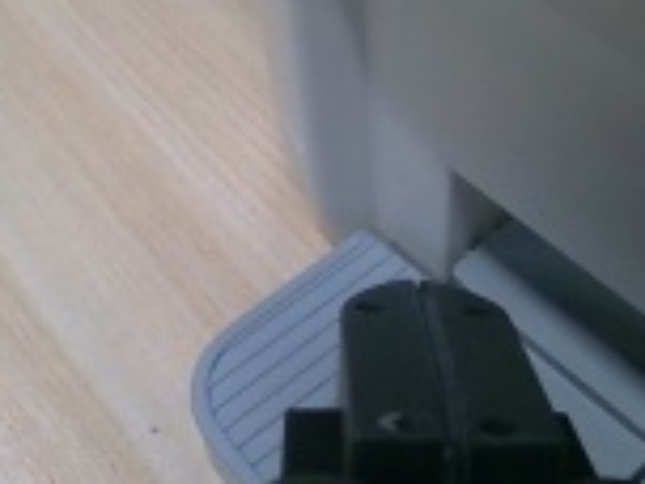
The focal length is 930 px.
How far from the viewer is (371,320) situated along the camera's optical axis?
0.302 feet

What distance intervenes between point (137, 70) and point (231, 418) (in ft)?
0.305

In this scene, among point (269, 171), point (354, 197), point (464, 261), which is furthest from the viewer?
point (269, 171)

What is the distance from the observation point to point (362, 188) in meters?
0.127

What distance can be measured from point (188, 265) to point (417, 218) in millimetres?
44

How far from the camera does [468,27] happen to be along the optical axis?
0.093 m

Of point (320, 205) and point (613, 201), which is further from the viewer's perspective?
point (320, 205)

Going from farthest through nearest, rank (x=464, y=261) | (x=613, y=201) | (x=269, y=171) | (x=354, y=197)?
(x=269, y=171) → (x=354, y=197) → (x=464, y=261) → (x=613, y=201)

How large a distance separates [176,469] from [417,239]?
0.045 metres

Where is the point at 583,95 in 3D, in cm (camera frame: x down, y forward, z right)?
(-1.3, 8.3, 2.3)

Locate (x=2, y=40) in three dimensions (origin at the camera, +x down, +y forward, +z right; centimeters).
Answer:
(-4.0, 18.5, -6.3)

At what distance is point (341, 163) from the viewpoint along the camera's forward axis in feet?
0.416

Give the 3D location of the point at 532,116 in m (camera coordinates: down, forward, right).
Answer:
(-0.012, 0.093, 0.021)

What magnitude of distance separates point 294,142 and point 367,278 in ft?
0.114

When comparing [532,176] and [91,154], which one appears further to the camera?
[91,154]

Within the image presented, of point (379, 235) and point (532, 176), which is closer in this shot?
point (532, 176)

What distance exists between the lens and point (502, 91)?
0.312ft

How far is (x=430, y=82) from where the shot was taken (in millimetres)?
107

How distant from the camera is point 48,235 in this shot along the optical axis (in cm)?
15.1

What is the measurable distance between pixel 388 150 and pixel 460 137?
17mm

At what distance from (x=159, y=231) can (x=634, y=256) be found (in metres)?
0.082

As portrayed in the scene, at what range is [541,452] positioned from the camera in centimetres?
7.2

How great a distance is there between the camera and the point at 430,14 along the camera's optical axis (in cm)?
9.7
